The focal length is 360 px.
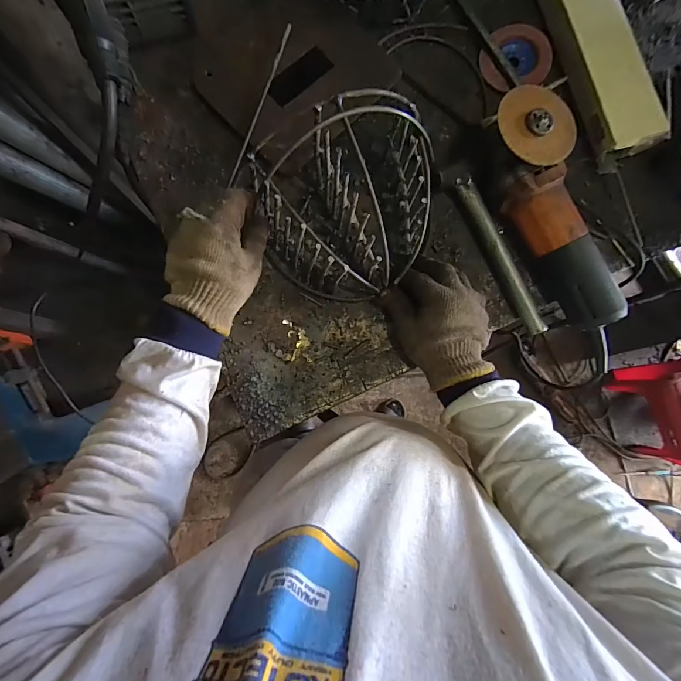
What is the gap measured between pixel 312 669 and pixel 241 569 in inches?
2.56

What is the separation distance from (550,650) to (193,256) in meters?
0.366

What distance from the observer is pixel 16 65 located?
759 mm

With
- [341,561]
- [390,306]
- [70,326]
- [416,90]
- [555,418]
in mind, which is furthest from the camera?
[555,418]

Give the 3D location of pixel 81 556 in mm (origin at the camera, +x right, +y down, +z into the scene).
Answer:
(-170, 141, 233)

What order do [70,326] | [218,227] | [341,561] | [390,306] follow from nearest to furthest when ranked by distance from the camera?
[341,561] < [218,227] < [390,306] < [70,326]

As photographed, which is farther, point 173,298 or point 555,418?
point 555,418

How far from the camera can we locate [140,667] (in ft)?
0.509

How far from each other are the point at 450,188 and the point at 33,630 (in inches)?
21.12

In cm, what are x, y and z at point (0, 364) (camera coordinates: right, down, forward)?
(-85.5, 6.0, 89.5)

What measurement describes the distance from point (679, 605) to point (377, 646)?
0.204m

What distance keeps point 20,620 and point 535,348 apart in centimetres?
153.4

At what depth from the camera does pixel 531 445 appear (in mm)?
325

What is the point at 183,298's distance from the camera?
32.8 centimetres

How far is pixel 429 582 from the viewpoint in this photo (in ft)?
0.695

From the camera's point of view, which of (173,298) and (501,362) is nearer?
(173,298)

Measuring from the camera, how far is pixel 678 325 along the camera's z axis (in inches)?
49.04

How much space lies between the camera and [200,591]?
0.627 feet

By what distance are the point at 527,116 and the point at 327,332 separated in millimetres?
324

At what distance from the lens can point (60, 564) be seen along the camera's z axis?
224 millimetres

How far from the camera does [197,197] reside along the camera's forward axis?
0.435 metres

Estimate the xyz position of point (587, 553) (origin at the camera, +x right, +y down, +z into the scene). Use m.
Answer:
(0.188, 0.162, 0.272)

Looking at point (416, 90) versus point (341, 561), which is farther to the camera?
point (416, 90)
